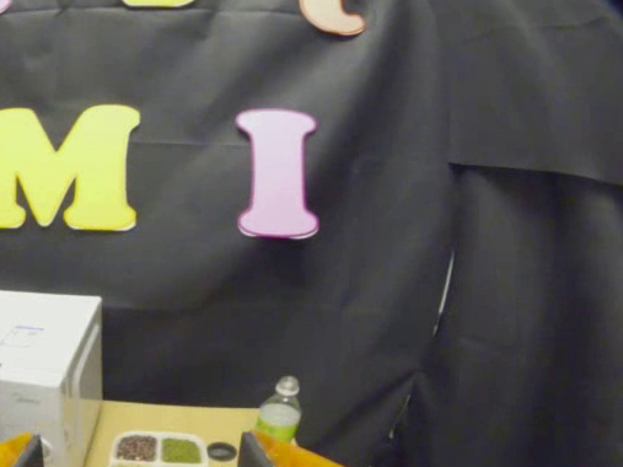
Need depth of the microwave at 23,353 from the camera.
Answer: 35.7 cm
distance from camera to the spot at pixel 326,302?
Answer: 89.9 cm
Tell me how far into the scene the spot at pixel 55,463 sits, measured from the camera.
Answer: 33.3 cm
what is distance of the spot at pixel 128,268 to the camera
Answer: 77.1 cm
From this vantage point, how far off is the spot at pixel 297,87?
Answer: 86.0 cm
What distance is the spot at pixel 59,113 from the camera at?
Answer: 70.6 cm
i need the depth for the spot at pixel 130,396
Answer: 78.8 cm
